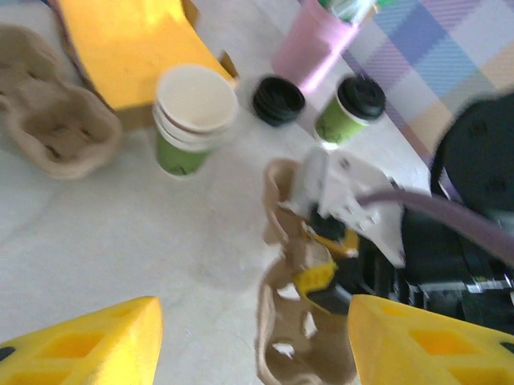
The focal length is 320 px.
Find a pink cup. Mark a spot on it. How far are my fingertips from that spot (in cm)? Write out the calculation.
Where the fingertips would meet: at (255, 312), depth ~ 9.3 cm
Pink cup: at (315, 43), depth ~ 53.3 cm
Forward = object depth - fingertip depth = 53.3 - 9.3 = 44.0 cm
Right of the fingertips ~ 10.6 cm
Down from the fingertips ~ -29.0 cm
Distance = sqrt(forward**2 + right**2 + down**2) = sqrt(44.0**2 + 10.6**2 + (-29.0)**2) = 53.8 cm
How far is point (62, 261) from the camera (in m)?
0.36
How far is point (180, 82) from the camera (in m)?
0.34
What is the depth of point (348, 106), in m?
0.49
